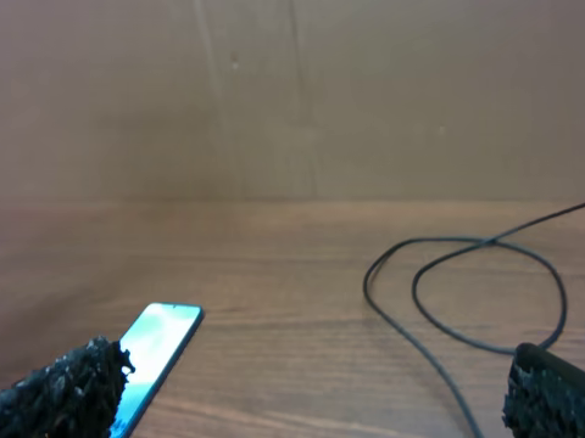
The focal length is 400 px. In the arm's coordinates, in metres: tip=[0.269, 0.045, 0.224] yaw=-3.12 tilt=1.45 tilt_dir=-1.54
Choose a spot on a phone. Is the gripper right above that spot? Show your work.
Phone: pixel (156, 338)
Spot straight below the gripper: below the image
Gap right in the image ≈ -0.202 m
Gap up in the image ≈ 0.226 m
Image right, in the arm's axes = (cos(yaw), sin(yaw)) = (cos(-3.12), sin(-3.12)) = (-1.000, -0.022)
Image up, in the arm's axes = (-sin(yaw), cos(yaw)) = (0.022, -1.000)
Move = gap right * image right + gap up * image up = -0.202 * (-1.000, -0.022) + 0.226 * (0.022, -1.000) = (0.207, -0.222) m
Goal = tip + move = (0.269, 0.045) + (0.207, -0.222) = (0.476, -0.177) m
Distance to move = sqrt(0.207^2 + (-0.222)^2) = 0.304 m
Lined up (within 0.02 m)? 0.304 >= 0.02, so no
